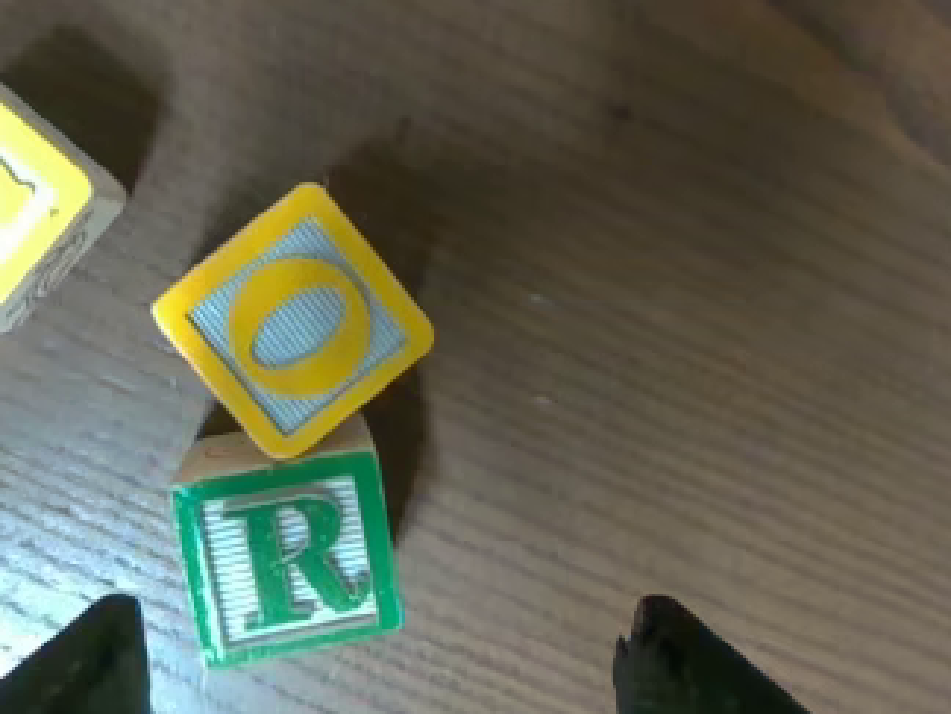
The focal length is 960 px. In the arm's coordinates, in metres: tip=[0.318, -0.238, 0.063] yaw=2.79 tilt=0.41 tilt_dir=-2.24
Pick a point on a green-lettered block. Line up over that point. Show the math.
Green-lettered block: pixel (289, 553)
Going straight down, the gripper lands at: (330, 536)
Error right in the picture ≈ -0.006 m
Error up in the picture ≈ -0.002 m
Picture right, in the arm's axes = (cos(yaw), sin(yaw)) = (cos(2.79), sin(2.79)) = (-0.939, 0.344)
Picture up, in the arm's axes = (-sin(yaw), cos(yaw)) = (-0.344, -0.939)
Move = error right × picture right + error up × picture up = -0.006 × (-0.939, 0.344) + (-0.002) × (-0.344, -0.939) = (0.006, 0.000) m
New position = tip + move = (0.318, -0.238) + (0.006, 0.000) = (0.324, -0.238) m
Distance to move = √(0.006² + 0.000²) = 0.006 m
Lined up before moving (within 0.02 m)? 0.006 < 0.02, so yes
